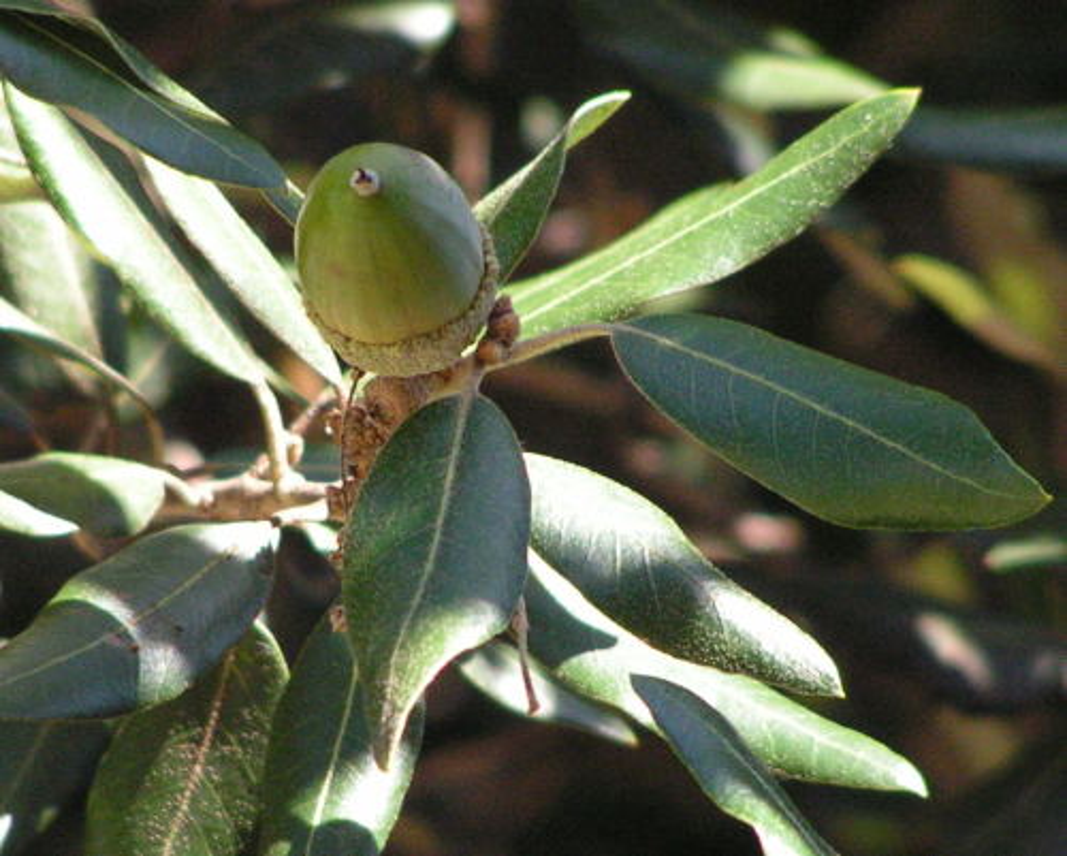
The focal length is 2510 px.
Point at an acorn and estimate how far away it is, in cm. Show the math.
Position in the image: (393, 261)
Edges: (355, 146), (430, 370)
Apparent size = √((430 - 355)² + (370 - 146)²) = 236 px
Physical size ≈ 1.9 cm
Distance from the camera = focal length · physical size / apparent size = 2510 · 1.9 / 236 = 20.2 cm
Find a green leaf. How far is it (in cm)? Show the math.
Position in the image: (826, 428)
Edges: (613, 338), (1031, 513)
Apparent size = √((1031 - 613)² + (513 - 338)²) = 453 px
Physical size ≈ 3.7 cm
Distance from the camera = focal length · physical size / apparent size = 2510 · 3.7 / 453 = 20.5 cm
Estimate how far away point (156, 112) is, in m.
0.21
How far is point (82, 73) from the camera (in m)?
0.21
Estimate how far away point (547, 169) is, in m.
0.23
